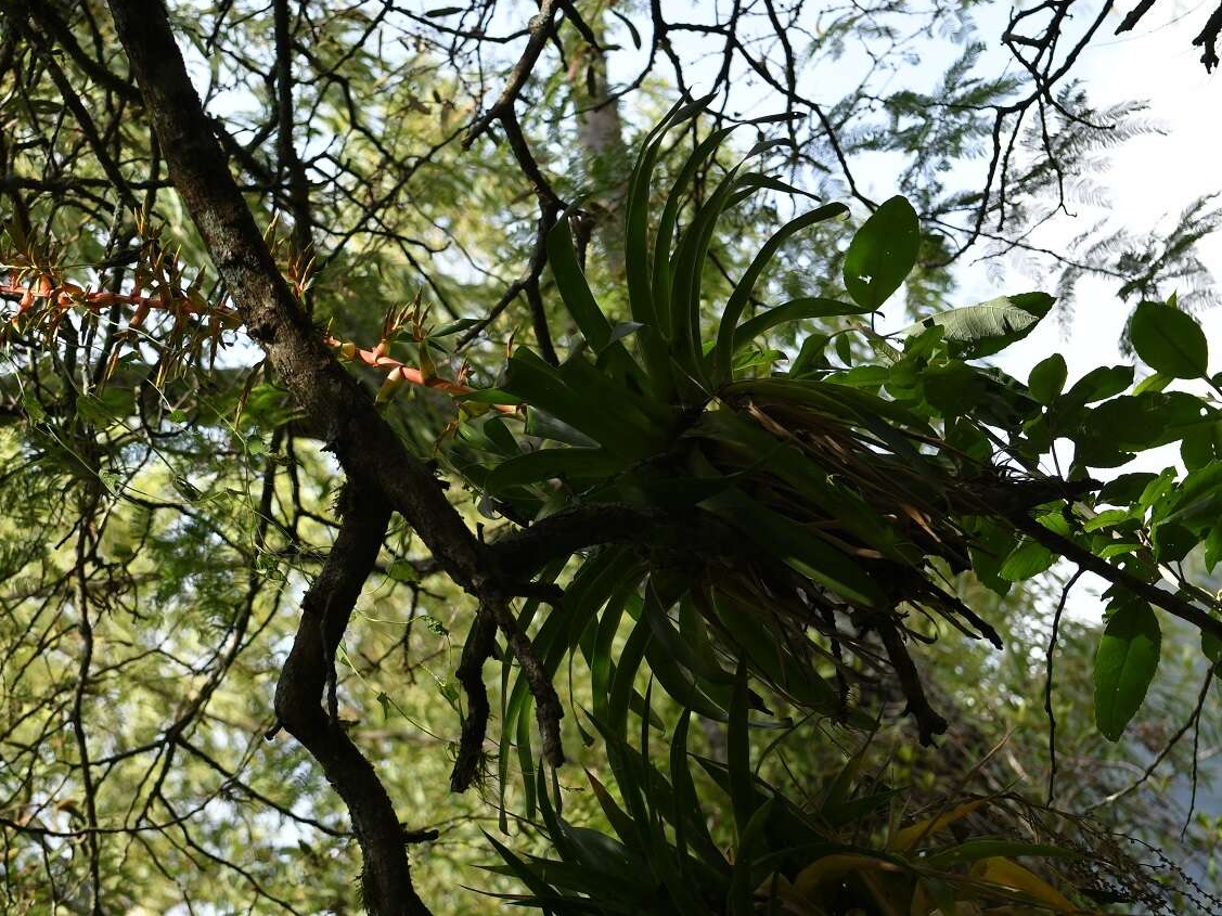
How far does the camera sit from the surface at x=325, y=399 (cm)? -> 195.3 centimeters
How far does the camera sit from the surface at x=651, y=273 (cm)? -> 215.4 centimeters
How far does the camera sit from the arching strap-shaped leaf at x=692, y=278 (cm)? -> 211.1 centimeters
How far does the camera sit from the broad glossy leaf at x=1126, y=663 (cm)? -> 227.4 centimeters
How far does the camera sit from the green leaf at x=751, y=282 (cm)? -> 213.3 centimeters
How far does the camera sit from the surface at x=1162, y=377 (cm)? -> 222.4 centimeters
